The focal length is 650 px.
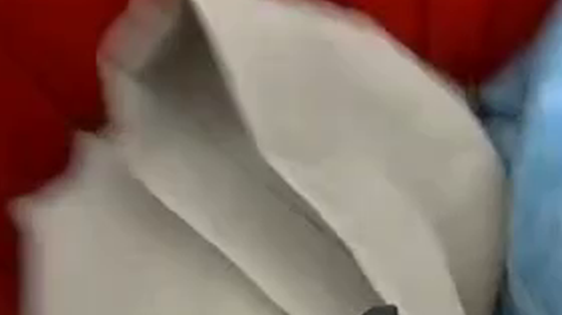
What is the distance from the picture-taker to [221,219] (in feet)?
0.634

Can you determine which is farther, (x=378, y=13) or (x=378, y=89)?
(x=378, y=13)

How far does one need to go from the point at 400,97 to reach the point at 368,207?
0.040 m

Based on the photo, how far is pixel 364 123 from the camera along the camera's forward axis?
7.45 inches

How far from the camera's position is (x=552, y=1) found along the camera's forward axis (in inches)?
10.53

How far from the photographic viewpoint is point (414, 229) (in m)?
0.178

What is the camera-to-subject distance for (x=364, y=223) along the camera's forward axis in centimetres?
17.0

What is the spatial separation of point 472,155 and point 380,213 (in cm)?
4.6

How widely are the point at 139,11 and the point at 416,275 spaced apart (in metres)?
0.116

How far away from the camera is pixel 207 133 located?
0.654 feet

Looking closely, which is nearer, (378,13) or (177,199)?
(177,199)

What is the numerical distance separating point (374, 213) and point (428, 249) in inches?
0.73

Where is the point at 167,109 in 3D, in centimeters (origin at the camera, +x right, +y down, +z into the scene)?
(-3.1, -1.3, 20.1)

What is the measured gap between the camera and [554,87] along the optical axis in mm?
198

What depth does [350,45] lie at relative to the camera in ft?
0.636

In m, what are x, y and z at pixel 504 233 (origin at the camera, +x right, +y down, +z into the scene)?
(0.071, 0.024, 0.199)

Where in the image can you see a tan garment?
[277,201]

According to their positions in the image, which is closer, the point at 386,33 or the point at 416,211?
the point at 416,211
